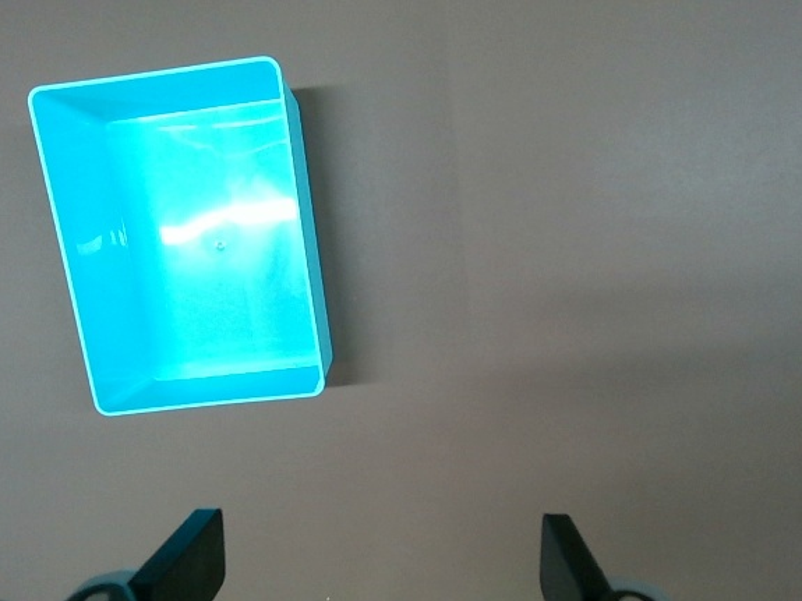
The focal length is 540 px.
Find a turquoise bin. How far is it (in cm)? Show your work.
Position in the image: (64, 251)
Edge pixels: (159, 71), (205, 406)
Span in the image = sqrt((205 - 159)**2 + (406 - 71)**2) = 338 px
Physical span ~ 32.6 cm
Depth = focal length * physical span / span in the image = 540 * 32.6 / 338 = 52.1 cm
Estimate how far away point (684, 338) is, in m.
0.622
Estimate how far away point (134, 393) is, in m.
0.599
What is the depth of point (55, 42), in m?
0.583
